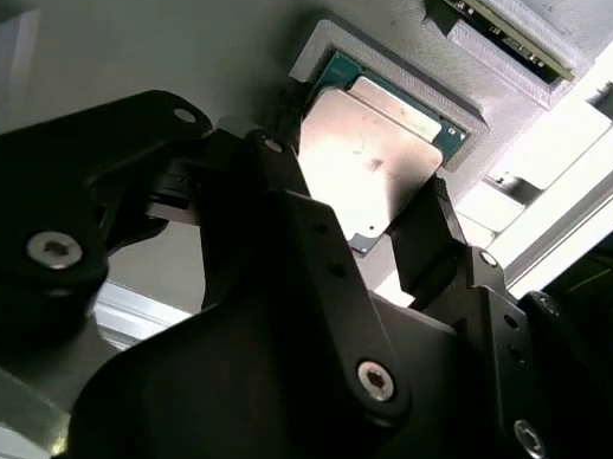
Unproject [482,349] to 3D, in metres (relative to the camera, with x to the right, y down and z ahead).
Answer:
(0.035, 0.024, 0.091)

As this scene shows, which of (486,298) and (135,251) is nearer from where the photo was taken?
(486,298)

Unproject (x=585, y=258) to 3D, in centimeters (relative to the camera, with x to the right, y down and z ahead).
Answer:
(73.1, 7.6, 119.8)

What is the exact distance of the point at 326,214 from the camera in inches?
3.86

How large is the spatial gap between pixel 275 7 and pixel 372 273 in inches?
4.15

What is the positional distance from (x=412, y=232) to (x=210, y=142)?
0.233 feet

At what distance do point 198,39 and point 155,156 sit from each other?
54 mm

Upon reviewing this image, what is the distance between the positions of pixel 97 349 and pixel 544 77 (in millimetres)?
114

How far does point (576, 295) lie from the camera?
4.193 feet

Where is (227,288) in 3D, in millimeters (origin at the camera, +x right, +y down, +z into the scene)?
(-16, 12, 98)

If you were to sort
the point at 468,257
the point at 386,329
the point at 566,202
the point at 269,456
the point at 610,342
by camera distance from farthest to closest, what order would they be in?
the point at 610,342
the point at 566,202
the point at 468,257
the point at 386,329
the point at 269,456

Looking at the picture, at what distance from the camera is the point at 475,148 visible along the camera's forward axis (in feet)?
0.453

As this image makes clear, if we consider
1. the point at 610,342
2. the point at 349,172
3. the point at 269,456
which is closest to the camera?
the point at 269,456

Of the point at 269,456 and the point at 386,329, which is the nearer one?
the point at 269,456

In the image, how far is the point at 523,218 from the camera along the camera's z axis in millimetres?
177

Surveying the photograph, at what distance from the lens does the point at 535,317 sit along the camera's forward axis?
0.113 metres

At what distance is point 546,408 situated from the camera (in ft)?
0.269

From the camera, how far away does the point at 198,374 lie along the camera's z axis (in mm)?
65

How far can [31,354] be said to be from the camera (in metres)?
0.063

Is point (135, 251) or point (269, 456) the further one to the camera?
point (135, 251)

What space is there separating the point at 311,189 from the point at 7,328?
0.099 m

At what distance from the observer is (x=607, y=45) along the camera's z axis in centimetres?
13.3

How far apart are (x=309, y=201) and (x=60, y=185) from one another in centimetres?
4.6
